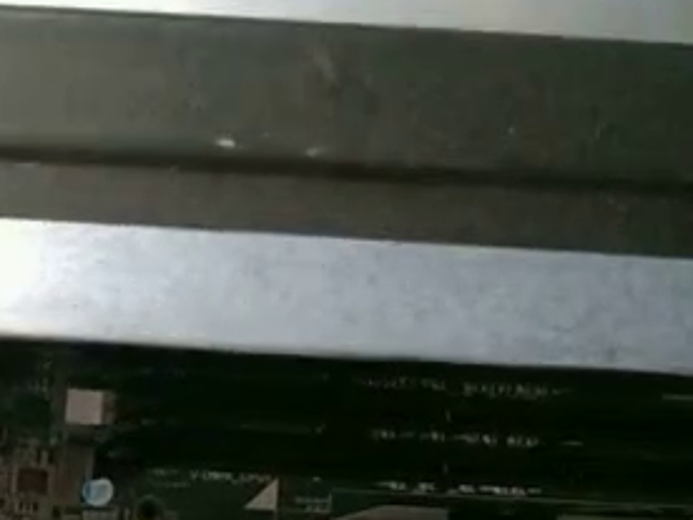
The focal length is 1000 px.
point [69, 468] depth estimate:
21.0 cm
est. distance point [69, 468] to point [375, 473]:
6.2 cm
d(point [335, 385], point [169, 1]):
9.7 cm
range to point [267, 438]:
20.7 cm
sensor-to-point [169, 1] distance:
23.1 cm
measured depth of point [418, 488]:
20.4 cm
